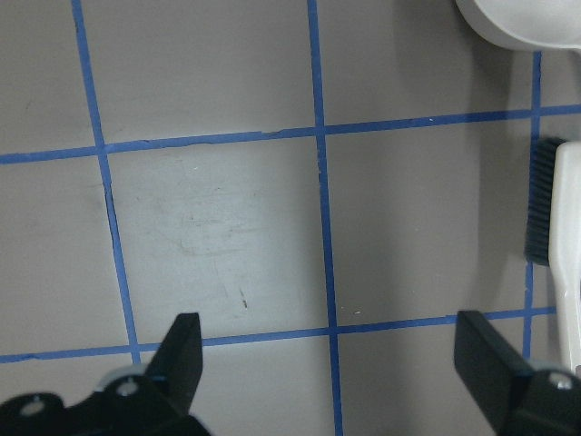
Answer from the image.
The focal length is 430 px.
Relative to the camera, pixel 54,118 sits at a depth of 45 cm.
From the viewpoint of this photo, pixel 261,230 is 48 cm away.
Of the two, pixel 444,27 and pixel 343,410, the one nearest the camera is pixel 444,27.
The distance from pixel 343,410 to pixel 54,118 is 48 cm.
